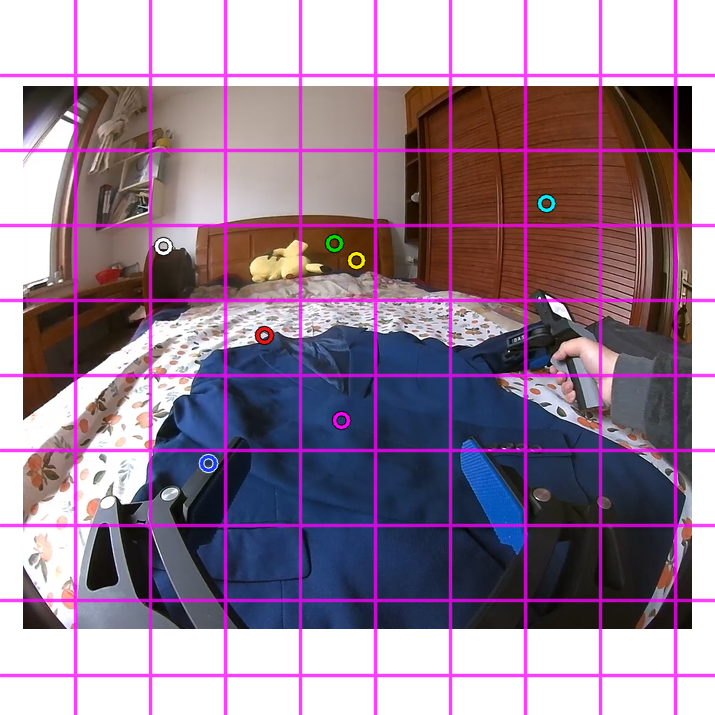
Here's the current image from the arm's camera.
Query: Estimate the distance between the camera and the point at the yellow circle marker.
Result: I'd estimate 178 centimetres.
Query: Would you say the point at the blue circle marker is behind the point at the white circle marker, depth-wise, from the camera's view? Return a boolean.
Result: false
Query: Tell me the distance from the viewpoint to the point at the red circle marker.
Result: It's roughly 62 centimetres from the lens.
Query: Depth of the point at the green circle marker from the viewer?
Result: 171 centimetres, roughly.
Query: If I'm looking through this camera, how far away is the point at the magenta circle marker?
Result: About 26 centimetres.
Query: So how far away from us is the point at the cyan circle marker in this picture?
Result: 63 centimetres from the camera.
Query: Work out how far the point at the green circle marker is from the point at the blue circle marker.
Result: ~180 centimetres
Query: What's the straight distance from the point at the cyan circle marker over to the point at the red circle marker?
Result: About 110 centimetres apart.
